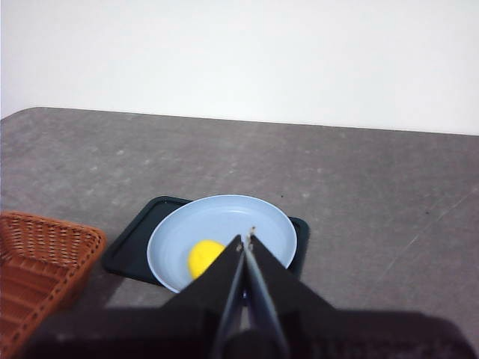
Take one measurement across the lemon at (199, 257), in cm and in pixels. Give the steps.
Actual span ≈ 4.4 cm
Edge pixels: (189, 269), (215, 240)
Apparent span = √((215 − 189)² + (269 − 240)²) = 39 px
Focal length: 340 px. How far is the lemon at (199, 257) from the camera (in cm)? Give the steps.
Depth = focal length × actual span ÷ apparent span = 340 × 4.4 ÷ 39 = 38.4 cm
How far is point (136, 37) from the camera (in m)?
0.80
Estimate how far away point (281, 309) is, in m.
0.08
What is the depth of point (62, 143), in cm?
78.1
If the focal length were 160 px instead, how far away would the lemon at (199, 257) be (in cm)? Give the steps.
Depth = focal length × actual span ÷ apparent span = 160 × 4.4 ÷ 39 = 18.1 cm
